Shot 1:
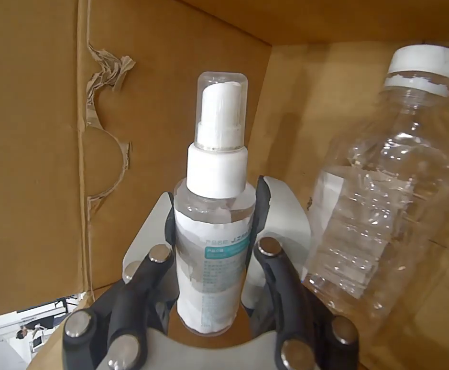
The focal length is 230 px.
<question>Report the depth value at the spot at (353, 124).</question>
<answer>around 15.8 cm</answer>
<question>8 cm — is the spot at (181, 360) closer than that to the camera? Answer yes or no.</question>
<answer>yes</answer>
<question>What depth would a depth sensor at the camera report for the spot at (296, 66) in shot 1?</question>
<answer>around 18.9 cm</answer>
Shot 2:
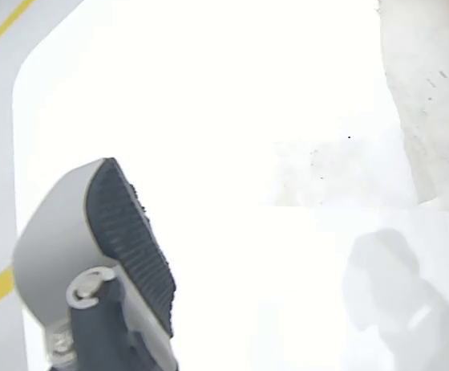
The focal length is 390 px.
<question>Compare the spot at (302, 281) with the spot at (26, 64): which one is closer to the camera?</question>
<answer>the spot at (302, 281)</answer>
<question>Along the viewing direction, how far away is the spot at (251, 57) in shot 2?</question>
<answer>around 30.3 cm</answer>
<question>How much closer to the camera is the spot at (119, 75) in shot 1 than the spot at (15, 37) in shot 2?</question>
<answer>198.7 cm</answer>
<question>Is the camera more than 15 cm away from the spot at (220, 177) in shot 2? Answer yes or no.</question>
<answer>yes</answer>
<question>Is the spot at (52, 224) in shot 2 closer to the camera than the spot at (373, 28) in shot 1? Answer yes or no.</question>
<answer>yes</answer>
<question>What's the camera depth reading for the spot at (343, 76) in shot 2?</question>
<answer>around 24.8 cm</answer>
